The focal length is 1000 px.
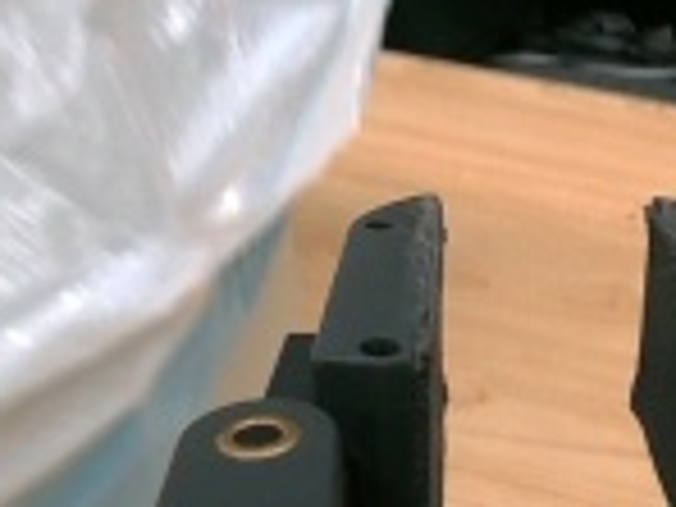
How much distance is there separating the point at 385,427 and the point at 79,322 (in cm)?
4.7

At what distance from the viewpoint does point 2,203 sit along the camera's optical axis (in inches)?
4.33

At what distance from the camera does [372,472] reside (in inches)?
3.05

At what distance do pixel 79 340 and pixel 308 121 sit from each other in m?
0.051

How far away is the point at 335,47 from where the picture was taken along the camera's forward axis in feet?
0.510

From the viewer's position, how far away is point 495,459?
0.299m

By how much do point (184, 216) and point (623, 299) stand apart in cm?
26.5

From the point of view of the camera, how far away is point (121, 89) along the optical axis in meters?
0.124

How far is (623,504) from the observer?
0.279 meters

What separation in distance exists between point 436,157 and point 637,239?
0.342 ft

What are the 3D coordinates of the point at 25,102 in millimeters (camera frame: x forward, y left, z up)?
(114, 34, 17)

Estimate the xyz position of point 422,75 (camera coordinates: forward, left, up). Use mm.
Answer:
(524, -46, 94)

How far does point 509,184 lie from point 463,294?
0.081 m

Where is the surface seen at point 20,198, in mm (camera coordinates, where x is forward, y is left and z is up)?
(112, 33, 6)

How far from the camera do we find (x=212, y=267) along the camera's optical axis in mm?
125

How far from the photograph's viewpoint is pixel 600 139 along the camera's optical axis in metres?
0.458

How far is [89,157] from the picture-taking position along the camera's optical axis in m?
0.118
